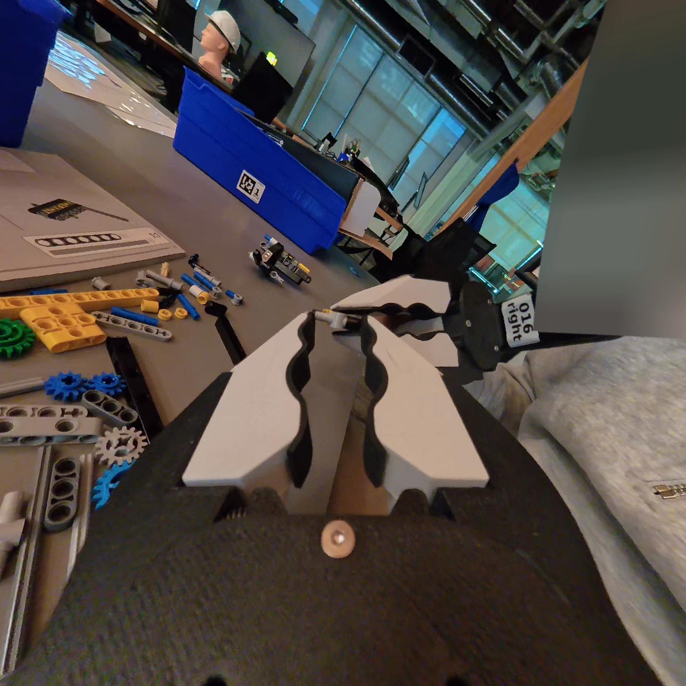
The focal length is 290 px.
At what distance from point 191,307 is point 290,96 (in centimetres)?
269.2

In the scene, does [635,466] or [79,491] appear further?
[635,466]

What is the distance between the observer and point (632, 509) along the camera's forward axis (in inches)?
6.10

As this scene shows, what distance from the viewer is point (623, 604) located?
0.15m

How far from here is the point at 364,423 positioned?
25.4cm

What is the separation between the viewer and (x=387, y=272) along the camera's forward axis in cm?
228.3

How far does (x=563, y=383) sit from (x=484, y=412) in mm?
252

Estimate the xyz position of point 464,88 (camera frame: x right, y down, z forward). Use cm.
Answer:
(184.4, -387.5, 437.5)

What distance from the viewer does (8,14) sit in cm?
16.9

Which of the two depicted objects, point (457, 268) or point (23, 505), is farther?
point (457, 268)

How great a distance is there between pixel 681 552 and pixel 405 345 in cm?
16.4

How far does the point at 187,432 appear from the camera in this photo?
2.91 inches

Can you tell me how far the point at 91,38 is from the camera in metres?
2.88

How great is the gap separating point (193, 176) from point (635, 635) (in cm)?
58.8

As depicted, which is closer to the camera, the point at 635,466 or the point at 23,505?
the point at 23,505

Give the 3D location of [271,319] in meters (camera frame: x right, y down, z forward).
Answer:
(-0.068, -0.022, 0.271)

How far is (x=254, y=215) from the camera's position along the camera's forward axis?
1.496 feet
